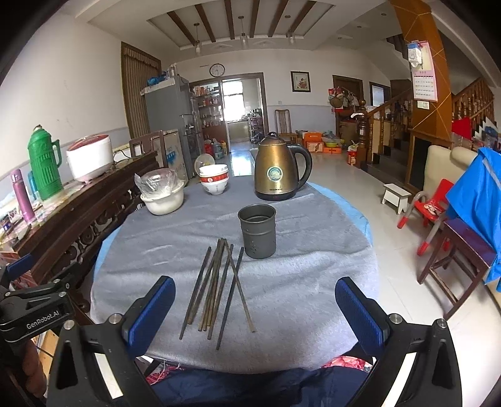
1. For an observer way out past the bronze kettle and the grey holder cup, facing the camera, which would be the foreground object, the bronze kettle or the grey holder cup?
the bronze kettle
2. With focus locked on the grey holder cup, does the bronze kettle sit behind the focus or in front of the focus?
behind the focus
